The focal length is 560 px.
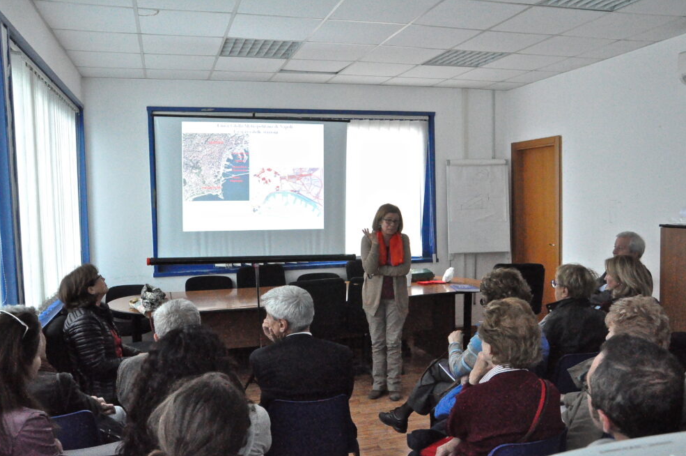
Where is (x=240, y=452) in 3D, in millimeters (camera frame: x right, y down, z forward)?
(-315, 691, 1711)

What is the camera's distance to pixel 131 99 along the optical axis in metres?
5.89

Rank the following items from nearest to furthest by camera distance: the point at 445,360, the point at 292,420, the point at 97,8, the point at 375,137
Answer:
the point at 292,420 < the point at 445,360 < the point at 97,8 < the point at 375,137

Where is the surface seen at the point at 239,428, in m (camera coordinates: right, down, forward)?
(-0.23, 0.45, 1.25)

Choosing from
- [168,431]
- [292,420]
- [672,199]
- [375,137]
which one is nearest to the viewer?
[168,431]

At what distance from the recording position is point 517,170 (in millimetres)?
6769

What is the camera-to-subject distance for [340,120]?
6.42 meters

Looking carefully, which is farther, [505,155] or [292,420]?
[505,155]

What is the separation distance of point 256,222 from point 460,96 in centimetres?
293

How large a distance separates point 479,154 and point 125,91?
4.17 meters

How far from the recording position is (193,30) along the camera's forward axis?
4.23m

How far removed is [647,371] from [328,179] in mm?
5316

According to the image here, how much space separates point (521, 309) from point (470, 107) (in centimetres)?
522

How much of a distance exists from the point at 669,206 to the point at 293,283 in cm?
337

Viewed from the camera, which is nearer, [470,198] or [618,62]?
[618,62]

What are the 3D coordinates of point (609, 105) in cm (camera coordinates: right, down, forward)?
(255, -117, 532)

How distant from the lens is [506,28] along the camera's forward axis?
14.0ft

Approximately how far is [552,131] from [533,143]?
13.3 inches

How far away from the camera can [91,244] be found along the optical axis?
586cm

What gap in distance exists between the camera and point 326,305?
4318 mm

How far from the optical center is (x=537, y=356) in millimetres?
1976

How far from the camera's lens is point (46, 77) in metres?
4.13

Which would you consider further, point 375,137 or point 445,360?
point 375,137
